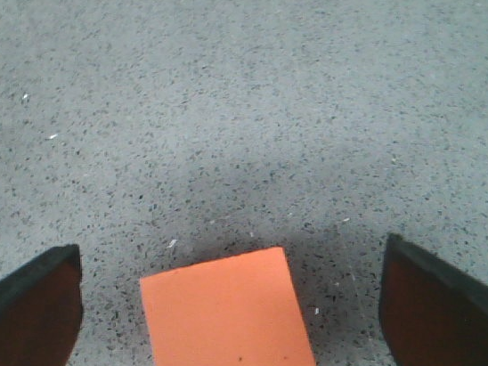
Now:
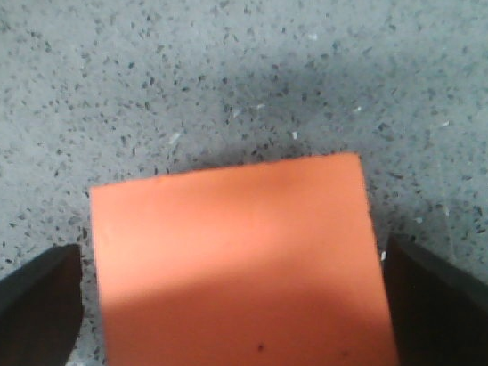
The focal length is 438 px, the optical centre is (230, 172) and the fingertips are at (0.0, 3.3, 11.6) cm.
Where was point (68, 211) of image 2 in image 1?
[104, 300]
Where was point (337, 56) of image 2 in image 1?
[273, 181]
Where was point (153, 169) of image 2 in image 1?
[160, 265]
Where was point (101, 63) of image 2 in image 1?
[120, 197]
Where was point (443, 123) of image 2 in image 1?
[344, 219]
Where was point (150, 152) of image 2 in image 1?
[157, 254]
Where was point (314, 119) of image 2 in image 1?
[263, 223]
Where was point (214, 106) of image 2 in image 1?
[197, 219]
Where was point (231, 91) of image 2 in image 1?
[207, 208]
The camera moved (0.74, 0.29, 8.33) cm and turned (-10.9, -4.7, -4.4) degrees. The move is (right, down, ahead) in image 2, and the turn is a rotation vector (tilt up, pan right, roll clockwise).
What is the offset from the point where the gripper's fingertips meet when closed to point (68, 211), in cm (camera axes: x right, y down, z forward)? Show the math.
Same point in image 1: (104, 300)
Lens distortion: small
With the camera's turn undone = (104, 300) rotated by (10.9, 4.7, 4.4) degrees = (140, 204)
Disparity in x = 140 - 68 = 72 px
Pixels from centre = 140 - 230 = -90 px
Depth = (focal length * move right - pixels from centre * move ahead) / disparity = (438 * 0.74 - (-90) * 8.33) / 72 = (324.12 - (-749.7)) / 72 = 1073.82 / 72 = 14.9 cm
Right of the camera = (x - centre x) * depth / focal length = (68 - 230) * 14.9 / 438 = -5.5 cm
Down from the camera = (y - centre y) * depth / focal length = (211 - 172) * 14.9 / 438 = 1.3 cm
Offset = (right, down, depth) - fingertips = (-5.5, 1.3, 14.9) - (0.0, 3.3, 11.6) = (-5.5, -2.0, 3.3) cm
If I closed now, would that point be between the fingertips? no
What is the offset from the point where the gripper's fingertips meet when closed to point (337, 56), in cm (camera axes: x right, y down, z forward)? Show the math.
Same point in image 1: (273, 181)
Lens distortion: small
With the camera's turn undone = (273, 181) rotated by (10.9, 4.7, 4.4) degrees = (313, 101)
Disparity in y = 101 - 56 = 45 px
Pixels from centre = 101 - 172 = -71 px
Depth = (focal length * move down - pixels from centre * move ahead) / disparity = (438 * 0.29 - (-71) * 8.33) / 45 = (127.02 - (-591.43)) / 45 = 718.45 / 45 = 16.0 cm
Right of the camera = (x - centre x) * depth / focal length = (337 - 230) * 16.0 / 438 = 3.9 cm
Down from the camera = (y - centre y) * depth / focal length = (56 - 172) * 16.0 / 438 = -4.2 cm
Offset = (right, down, depth) - fingertips = (3.9, -4.2, 16.0) - (0.0, 3.3, 11.6) = (3.9, -7.5, 4.4) cm
If I closed now, would that point be between the fingertips? no
